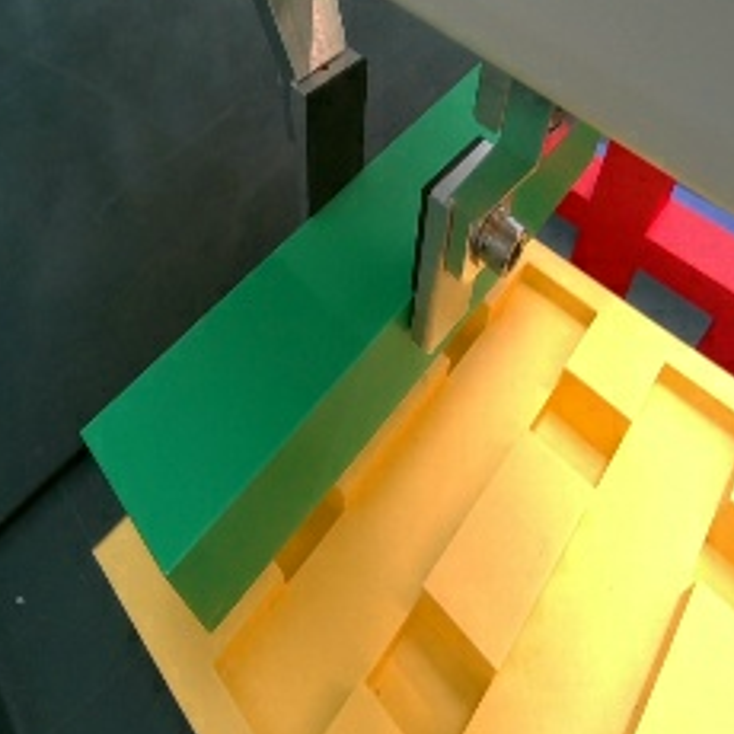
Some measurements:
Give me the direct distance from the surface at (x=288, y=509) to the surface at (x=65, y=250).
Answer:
About 20.3 cm.
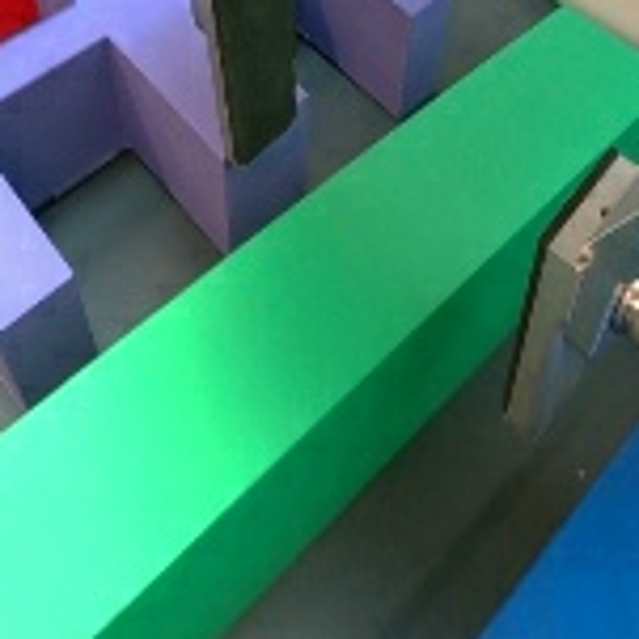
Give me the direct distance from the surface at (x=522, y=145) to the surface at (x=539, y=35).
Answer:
About 3.8 cm.
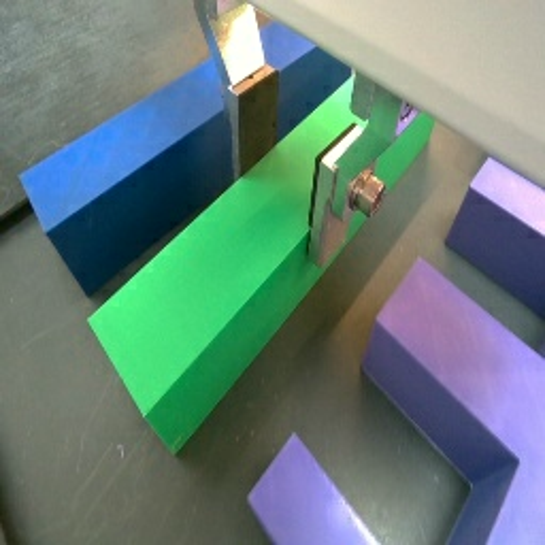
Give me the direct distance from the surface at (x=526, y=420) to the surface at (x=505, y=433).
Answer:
About 0.8 cm.
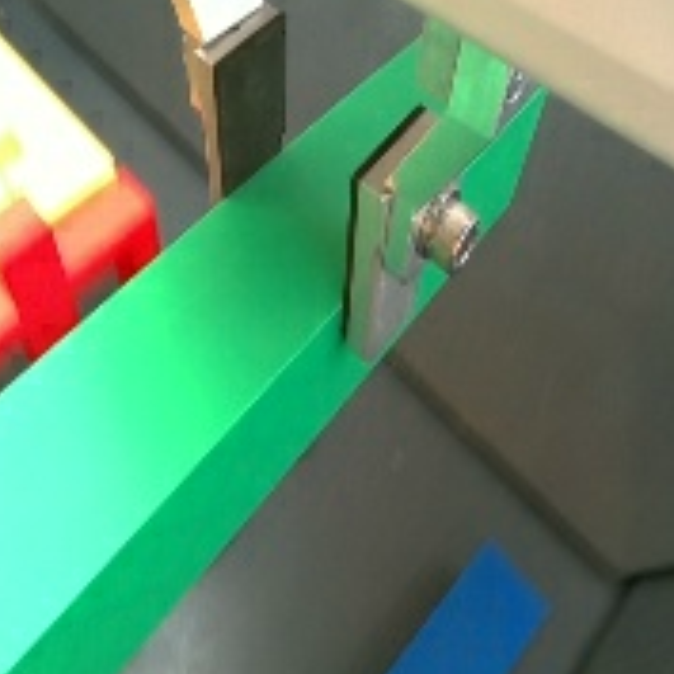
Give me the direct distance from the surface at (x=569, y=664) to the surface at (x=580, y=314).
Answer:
About 14.1 cm.
